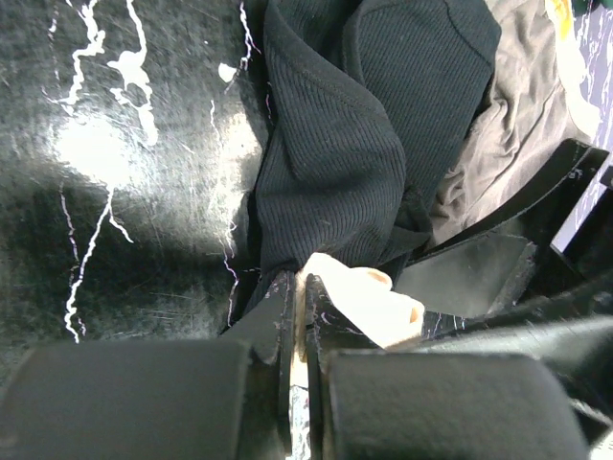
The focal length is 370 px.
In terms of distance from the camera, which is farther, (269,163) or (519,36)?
(519,36)

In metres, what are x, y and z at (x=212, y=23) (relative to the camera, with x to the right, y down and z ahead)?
(-0.031, -0.068, 0.120)

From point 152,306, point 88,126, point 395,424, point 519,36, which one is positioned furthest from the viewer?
point 519,36

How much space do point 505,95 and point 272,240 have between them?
20.2 centimetres

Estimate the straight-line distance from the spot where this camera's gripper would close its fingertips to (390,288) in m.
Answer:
0.052

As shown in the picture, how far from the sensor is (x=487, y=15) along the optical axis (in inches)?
7.70

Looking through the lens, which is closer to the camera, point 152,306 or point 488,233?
point 152,306

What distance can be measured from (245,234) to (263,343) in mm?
72

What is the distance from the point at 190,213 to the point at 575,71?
36.5 cm

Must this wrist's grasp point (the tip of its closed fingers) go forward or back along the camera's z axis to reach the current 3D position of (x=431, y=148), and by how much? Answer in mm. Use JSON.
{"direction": "forward", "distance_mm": 43}

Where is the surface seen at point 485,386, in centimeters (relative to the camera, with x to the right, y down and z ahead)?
(1.5, 1.3, 3.2)

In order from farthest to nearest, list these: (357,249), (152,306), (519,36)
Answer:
(519,36) > (357,249) > (152,306)

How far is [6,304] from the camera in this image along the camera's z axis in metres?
0.102

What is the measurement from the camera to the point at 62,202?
105mm

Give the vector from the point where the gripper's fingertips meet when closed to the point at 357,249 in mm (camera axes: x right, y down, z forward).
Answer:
(23, -12, 10)

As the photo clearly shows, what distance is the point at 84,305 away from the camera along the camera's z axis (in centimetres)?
11.5

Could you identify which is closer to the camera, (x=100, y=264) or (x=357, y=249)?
(x=100, y=264)

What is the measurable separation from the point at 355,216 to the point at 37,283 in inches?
4.20

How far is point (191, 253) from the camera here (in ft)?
0.439

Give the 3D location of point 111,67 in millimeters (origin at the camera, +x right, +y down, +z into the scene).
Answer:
(-56, -47, 105)

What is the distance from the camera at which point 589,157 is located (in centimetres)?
15.9

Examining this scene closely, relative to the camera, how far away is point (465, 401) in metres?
0.031

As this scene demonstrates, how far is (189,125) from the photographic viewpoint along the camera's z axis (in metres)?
0.123

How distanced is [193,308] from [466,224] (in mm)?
179

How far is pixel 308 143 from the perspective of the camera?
143 millimetres

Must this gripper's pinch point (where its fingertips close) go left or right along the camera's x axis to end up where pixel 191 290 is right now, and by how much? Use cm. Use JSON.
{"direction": "left", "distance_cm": 4.1}

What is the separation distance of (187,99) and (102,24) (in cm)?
2.9
